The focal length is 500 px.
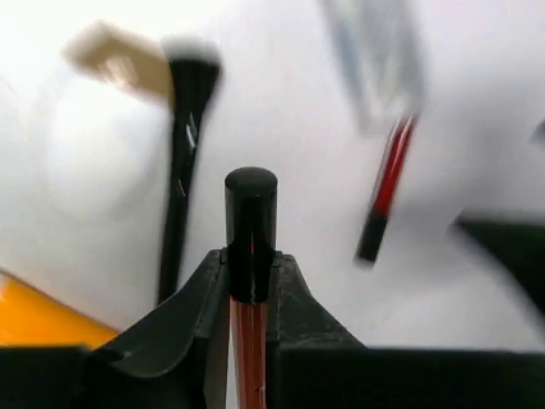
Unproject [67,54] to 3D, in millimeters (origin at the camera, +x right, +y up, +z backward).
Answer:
(-105, 77, -255)

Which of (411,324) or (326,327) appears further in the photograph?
(411,324)

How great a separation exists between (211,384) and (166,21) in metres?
0.219

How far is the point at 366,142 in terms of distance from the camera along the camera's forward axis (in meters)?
0.318

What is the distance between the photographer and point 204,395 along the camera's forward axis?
87 millimetres

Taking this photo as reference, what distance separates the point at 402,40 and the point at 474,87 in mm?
63

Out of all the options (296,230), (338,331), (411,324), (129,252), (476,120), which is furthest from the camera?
(411,324)

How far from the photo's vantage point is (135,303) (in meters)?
0.298

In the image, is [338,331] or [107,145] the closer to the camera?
[338,331]

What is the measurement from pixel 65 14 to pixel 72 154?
70mm

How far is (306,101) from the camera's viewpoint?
11.80 inches

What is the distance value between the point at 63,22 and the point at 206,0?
0.074m

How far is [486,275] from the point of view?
375 millimetres

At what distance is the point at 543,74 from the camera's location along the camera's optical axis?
0.346 metres

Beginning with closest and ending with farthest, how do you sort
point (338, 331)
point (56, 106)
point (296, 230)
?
1. point (338, 331)
2. point (56, 106)
3. point (296, 230)

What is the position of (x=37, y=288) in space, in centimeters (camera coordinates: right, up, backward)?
(-13.2, -4.7, -27.9)

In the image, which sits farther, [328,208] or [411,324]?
[411,324]

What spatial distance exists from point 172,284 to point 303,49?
0.517 ft

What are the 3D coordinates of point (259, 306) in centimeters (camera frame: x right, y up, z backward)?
(-0.4, -2.8, -13.9)

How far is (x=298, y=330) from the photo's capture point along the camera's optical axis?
0.088 meters

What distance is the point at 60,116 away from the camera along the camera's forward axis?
0.261 metres

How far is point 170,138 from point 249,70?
59 mm

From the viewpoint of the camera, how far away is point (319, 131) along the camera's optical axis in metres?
0.307
